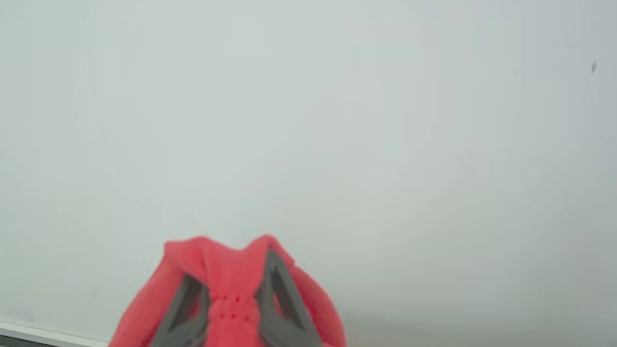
the depth at the spot at pixel (409, 78)? Tell me briefly.
=> The depth is 0.490 m.
the spot at pixel (109, 157) further than 1 m from cam
=> No.
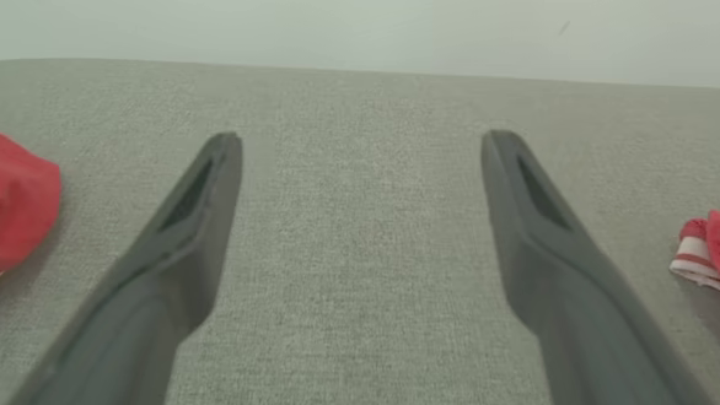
the depth at the spot at pixel (525, 30)? Tell me briefly.
=> The depth is 0.649 m.
the spot at pixel (267, 194) further than 0.53 m from cam
=> No.
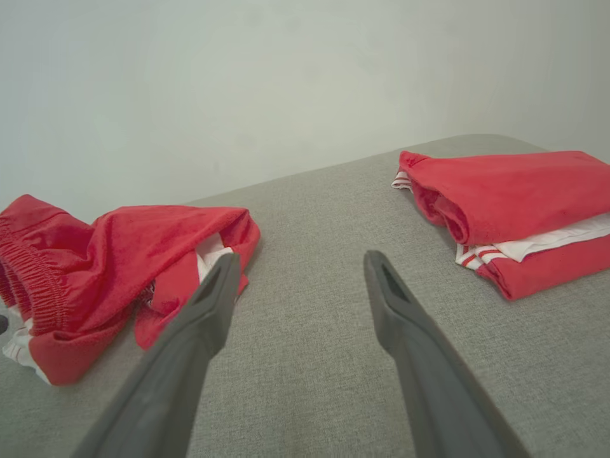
the depth at the spot at pixel (438, 70)? Tell me briefly.
=> The depth is 0.592 m.
the spot at pixel (257, 23) further than 0.75 m from cam
=> No.
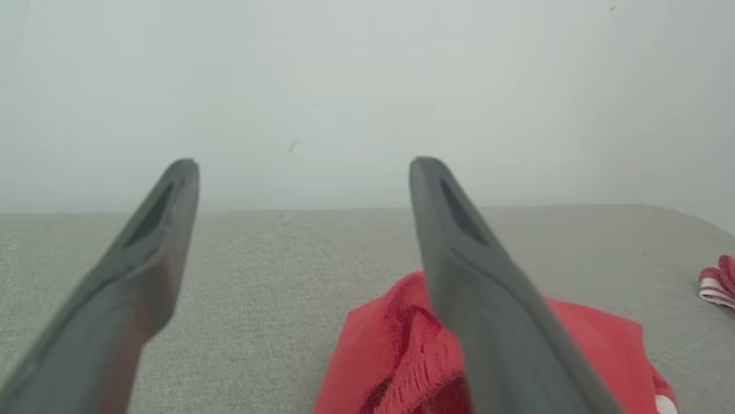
the depth at the spot at pixel (509, 366)? Tell me briefly.
=> The depth is 0.074 m.
the spot at pixel (637, 309) further than 0.2 m from cam
=> Yes.
